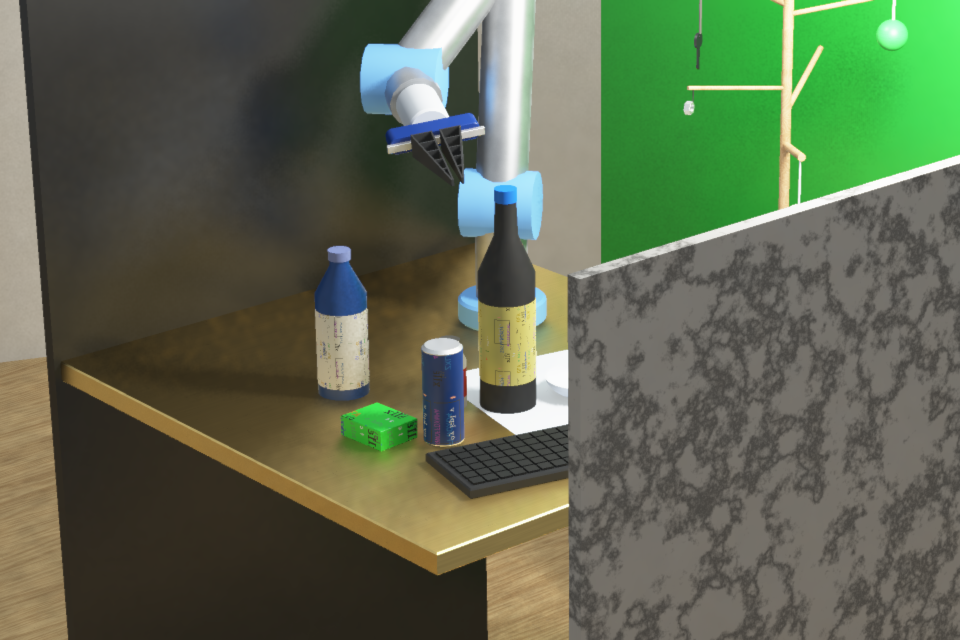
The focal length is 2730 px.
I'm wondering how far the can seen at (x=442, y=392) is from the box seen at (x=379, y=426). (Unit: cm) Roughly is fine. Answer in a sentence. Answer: The direct distance between the box seen at (x=379, y=426) and the can seen at (x=442, y=392) works out to 10 cm.
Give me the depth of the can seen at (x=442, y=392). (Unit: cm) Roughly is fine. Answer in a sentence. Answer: Judging by eye, the can seen at (x=442, y=392) is 347 cm from the camera.
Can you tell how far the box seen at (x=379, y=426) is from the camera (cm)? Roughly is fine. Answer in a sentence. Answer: In camera coordinates, the box seen at (x=379, y=426) has a depth of 350 cm.
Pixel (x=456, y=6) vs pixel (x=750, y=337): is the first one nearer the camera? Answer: No
